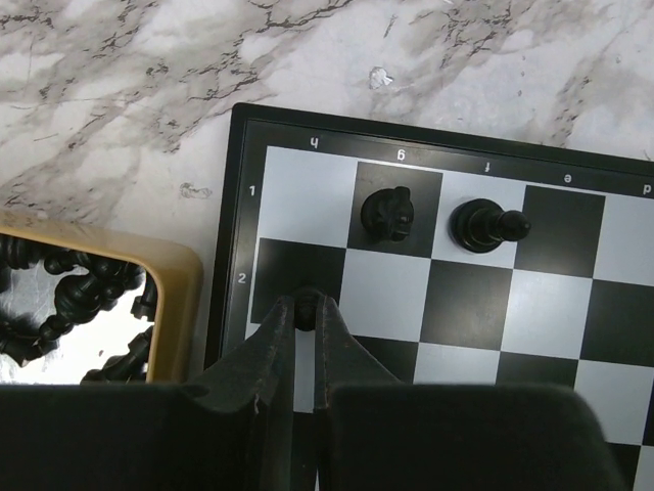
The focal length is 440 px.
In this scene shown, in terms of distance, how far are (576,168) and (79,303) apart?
18.8cm

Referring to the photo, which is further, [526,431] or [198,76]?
[198,76]

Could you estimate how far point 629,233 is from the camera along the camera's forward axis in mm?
166

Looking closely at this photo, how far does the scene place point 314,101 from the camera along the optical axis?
174 millimetres

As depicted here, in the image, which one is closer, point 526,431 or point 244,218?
point 526,431

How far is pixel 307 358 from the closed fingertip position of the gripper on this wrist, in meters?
0.026

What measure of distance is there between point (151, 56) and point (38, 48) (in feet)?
0.140

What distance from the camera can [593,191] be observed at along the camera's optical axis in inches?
6.48

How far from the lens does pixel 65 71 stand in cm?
16.9

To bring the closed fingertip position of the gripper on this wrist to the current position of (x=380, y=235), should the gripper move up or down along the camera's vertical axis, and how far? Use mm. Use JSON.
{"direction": "up", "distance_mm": 24}

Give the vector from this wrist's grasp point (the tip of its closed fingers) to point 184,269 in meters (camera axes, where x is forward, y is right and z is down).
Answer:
(0.001, -0.042, -0.012)

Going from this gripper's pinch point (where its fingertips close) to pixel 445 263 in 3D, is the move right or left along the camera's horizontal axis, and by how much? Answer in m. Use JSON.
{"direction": "right", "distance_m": 0.050}

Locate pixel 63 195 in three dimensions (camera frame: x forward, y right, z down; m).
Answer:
(0.172, -0.103, -0.019)

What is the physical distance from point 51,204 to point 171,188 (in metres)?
0.047

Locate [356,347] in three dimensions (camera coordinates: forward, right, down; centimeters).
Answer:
(9.9, 0.7, 2.3)

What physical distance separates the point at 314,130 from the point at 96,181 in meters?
0.088

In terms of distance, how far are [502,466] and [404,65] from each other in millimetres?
170

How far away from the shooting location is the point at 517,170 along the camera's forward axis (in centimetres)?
16.3

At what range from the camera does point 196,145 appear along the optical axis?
0.173 metres

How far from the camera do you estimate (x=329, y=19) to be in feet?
0.567

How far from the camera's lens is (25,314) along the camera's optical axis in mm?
174

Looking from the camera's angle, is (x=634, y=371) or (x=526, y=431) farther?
(x=634, y=371)

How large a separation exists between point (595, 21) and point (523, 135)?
5.4 centimetres

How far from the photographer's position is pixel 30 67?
0.169m

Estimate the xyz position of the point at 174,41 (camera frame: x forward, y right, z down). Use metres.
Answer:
(0.171, -0.059, -0.078)
